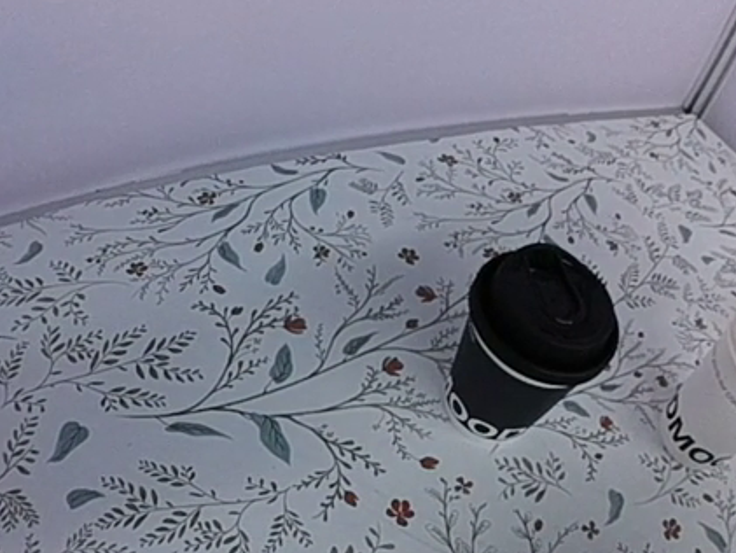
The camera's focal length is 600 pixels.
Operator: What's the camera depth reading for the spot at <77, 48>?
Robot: 387 mm
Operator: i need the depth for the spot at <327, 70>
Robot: 518 mm
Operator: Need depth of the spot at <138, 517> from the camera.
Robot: 306 mm
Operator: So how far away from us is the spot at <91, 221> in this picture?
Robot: 445 mm
